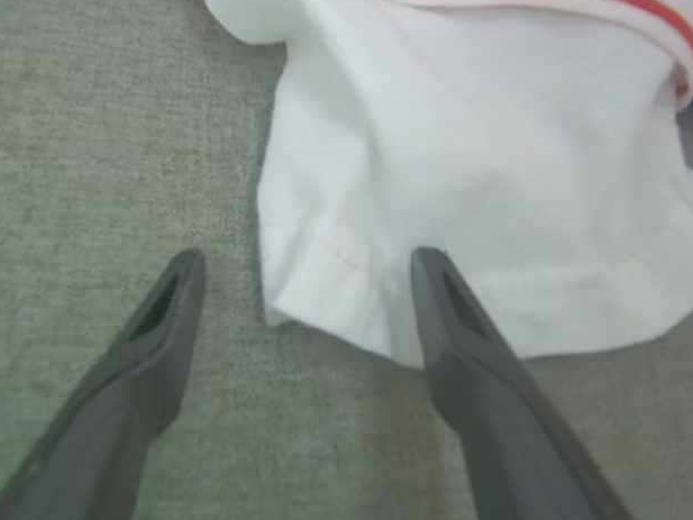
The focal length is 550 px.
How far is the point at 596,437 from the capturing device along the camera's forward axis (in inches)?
4.58

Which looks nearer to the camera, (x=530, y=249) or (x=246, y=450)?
(x=246, y=450)

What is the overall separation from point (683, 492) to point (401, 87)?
10.2cm

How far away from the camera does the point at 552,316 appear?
0.116 meters

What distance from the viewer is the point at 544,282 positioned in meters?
0.117

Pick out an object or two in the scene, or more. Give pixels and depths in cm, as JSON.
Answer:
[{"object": "white sleeve", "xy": [481, 172], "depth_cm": 10.8}]

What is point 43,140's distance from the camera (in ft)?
0.347

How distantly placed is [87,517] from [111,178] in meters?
0.068

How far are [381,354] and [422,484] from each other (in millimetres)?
24

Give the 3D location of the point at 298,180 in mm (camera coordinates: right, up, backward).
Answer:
(-9, 16, -106)

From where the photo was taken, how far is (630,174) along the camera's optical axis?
0.125m

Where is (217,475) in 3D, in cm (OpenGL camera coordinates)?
(-2.1, -3.6, -8.9)

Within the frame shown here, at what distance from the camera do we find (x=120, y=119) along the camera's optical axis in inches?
4.49

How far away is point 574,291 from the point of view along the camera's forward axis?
119mm

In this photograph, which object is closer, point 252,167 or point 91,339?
point 91,339

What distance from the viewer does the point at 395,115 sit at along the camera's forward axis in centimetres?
10.5

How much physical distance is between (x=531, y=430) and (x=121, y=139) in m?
0.094

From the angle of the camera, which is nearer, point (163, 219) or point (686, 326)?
point (163, 219)
